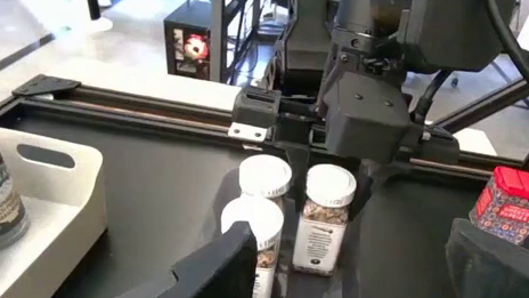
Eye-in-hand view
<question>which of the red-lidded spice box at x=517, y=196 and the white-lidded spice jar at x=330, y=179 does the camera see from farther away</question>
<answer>the red-lidded spice box</answer>
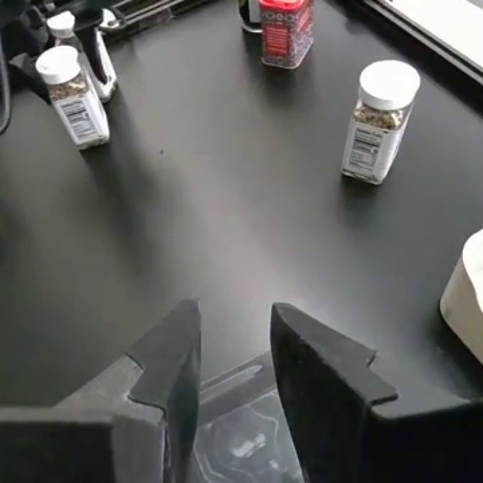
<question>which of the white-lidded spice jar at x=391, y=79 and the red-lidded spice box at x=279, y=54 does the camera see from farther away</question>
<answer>the red-lidded spice box</answer>
